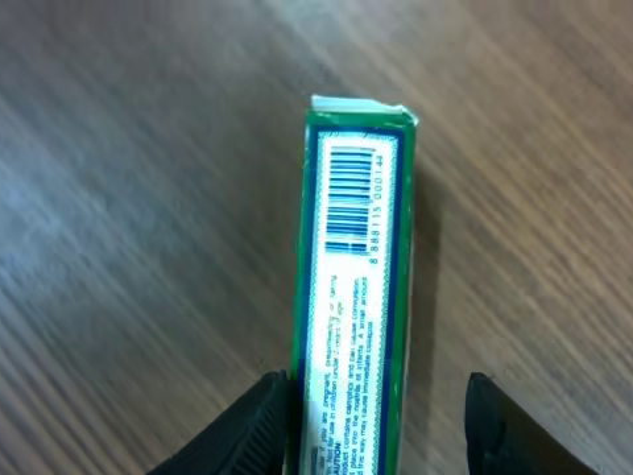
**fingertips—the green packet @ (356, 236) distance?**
3.6 cm

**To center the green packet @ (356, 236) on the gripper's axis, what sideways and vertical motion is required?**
left: 0.4 cm and up: 3.5 cm

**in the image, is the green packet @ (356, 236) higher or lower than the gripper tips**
higher

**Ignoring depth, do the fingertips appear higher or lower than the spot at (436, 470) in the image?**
higher

